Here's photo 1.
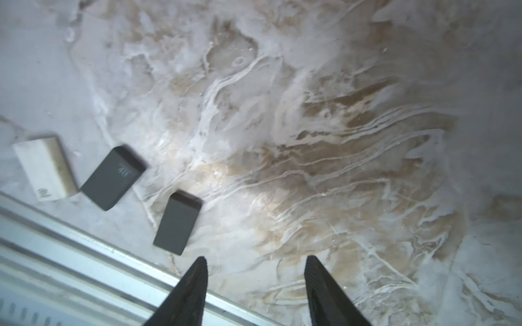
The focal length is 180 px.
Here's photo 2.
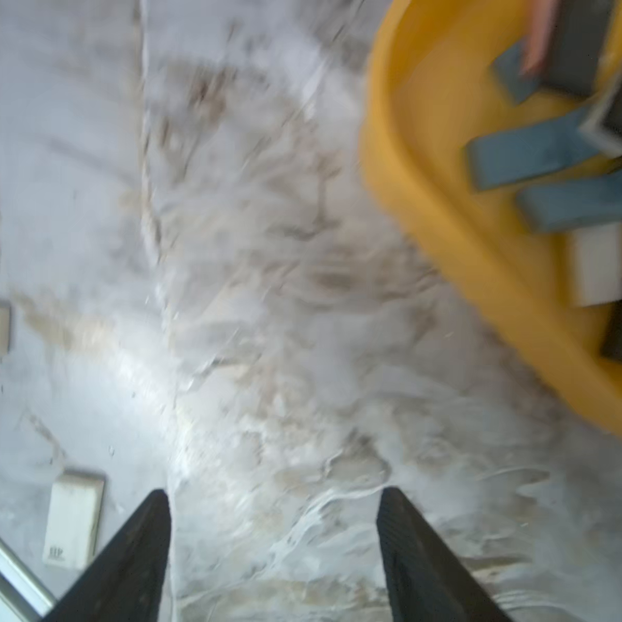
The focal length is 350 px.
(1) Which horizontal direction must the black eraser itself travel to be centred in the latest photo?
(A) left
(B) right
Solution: (A)
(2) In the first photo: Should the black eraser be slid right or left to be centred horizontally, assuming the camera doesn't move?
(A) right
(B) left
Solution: (A)
